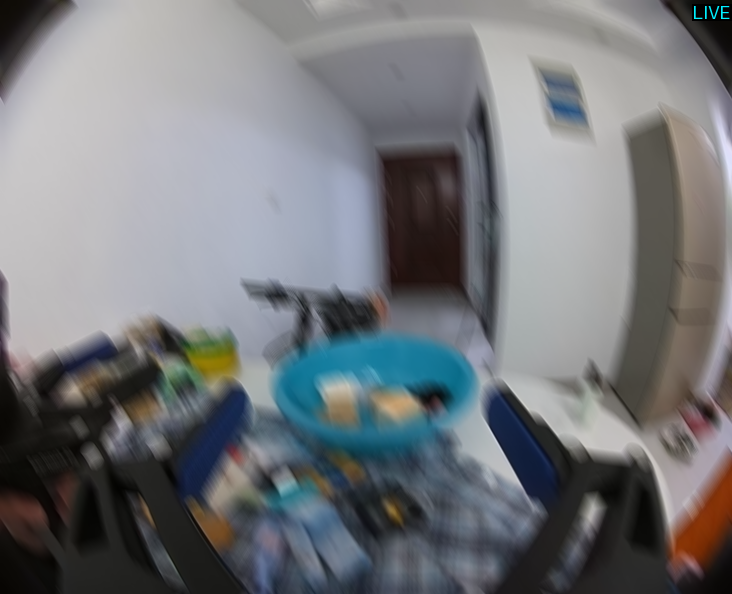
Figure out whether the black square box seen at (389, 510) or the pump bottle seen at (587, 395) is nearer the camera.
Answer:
the black square box
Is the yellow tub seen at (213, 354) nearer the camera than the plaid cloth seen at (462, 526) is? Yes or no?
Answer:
no
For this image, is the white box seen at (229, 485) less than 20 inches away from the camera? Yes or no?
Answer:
yes
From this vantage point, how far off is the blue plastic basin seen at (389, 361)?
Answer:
approx. 23.2 inches
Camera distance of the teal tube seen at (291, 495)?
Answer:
approx. 10.8 inches
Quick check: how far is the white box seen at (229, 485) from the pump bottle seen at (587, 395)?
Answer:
approx. 22.0 inches
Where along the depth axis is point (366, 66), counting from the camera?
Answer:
approx. 64.8 inches
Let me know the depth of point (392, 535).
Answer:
approx. 9.3 inches
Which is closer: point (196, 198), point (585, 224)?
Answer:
point (196, 198)
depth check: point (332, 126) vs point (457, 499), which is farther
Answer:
point (332, 126)
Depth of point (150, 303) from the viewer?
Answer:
approx. 28.8 inches
